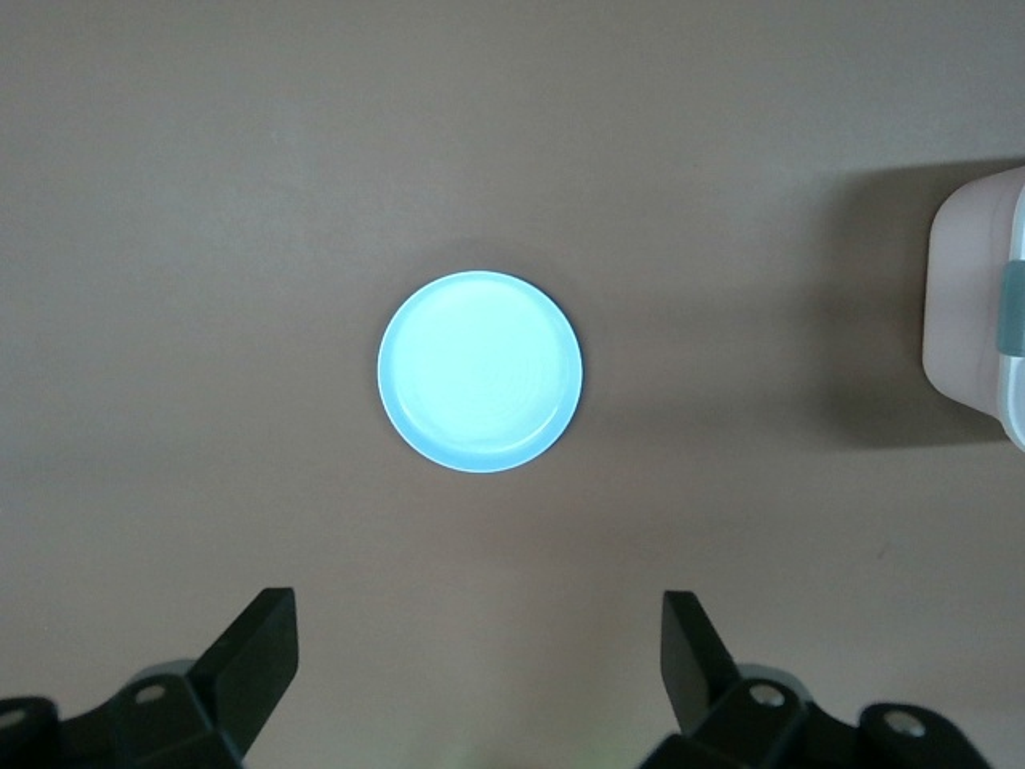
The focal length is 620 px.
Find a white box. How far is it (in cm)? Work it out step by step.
Location: (969, 306)
Edge pixels: (973, 181), (973, 409)
Size in the image = 409 - 181 = 228 px
Actual size ≈ 18.6 cm
Depth = focal length × actual size / size in the image = 620 × 18.6 / 228 = 50.6 cm
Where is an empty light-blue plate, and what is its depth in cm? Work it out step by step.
Location: (482, 372)
Edge pixels: (407, 299), (551, 443)
Size in the image = √((551 - 407)² + (443 - 299)²) = 204 px
Actual size ≈ 18.6 cm
Depth = focal length × actual size / size in the image = 620 × 18.6 / 204 = 56.5 cm
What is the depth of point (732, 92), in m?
0.53
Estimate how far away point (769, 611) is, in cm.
63.2
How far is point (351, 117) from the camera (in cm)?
53.5
